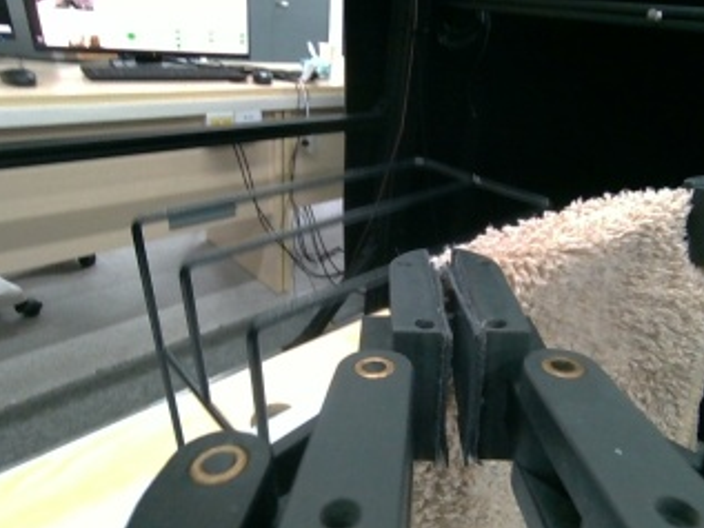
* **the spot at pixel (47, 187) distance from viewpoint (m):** 1.22
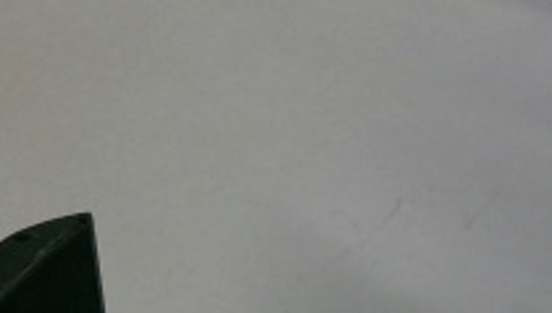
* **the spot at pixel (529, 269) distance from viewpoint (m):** 0.13
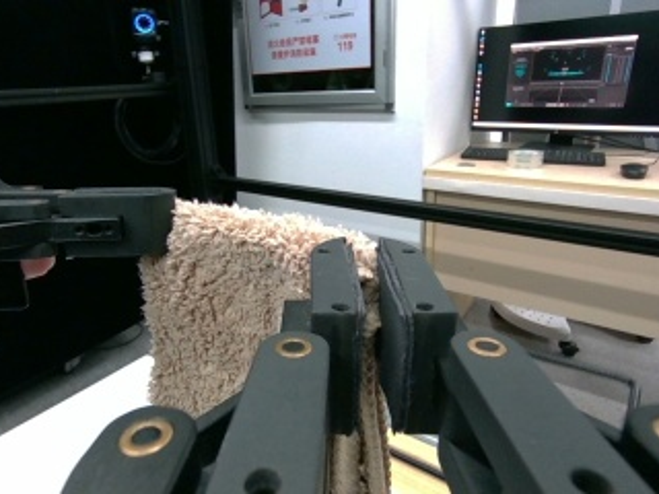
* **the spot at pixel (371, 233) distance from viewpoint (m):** 1.61
